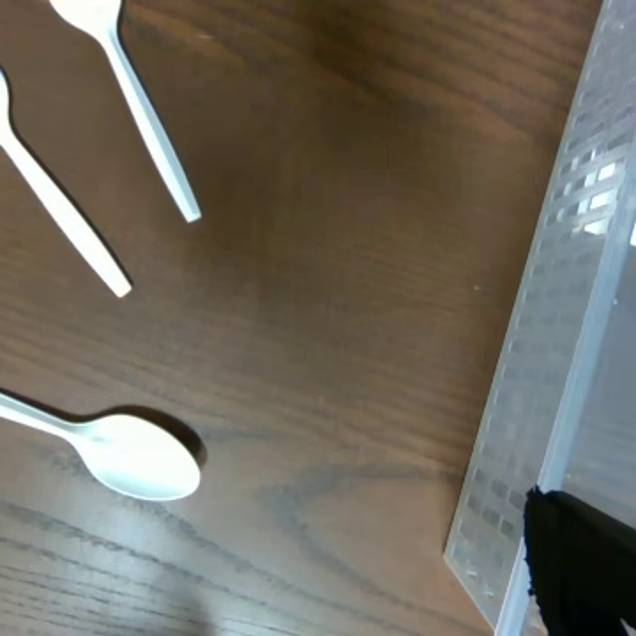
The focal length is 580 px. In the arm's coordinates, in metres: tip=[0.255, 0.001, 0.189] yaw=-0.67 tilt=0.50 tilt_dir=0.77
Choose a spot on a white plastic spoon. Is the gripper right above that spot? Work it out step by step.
White plastic spoon: at (138, 460)
Where the gripper would land: (222, 398)
Gap right in the image ~ -0.043 m
Gap up in the image ~ -0.031 m
Image right, in the arm's axes = (cos(yaw), sin(yaw)) = (cos(-0.67), sin(-0.67)) = (0.784, -0.621)
Image up, in the arm's axes = (-sin(yaw), cos(yaw)) = (0.621, 0.784)
Move = gap right * image right + gap up * image up = -0.043 * (0.784, -0.621) + (-0.031) * (0.621, 0.784) = (-0.053, 0.002) m
Target = tip + move = (0.255, 0.001) + (-0.053, 0.002) = (0.202, 0.003) m
Distance to move = sqrt((-0.053)**2 + 0.002**2) = 0.053 m
Lined up (within 0.02 m)? 0.053 >= 0.02, so no
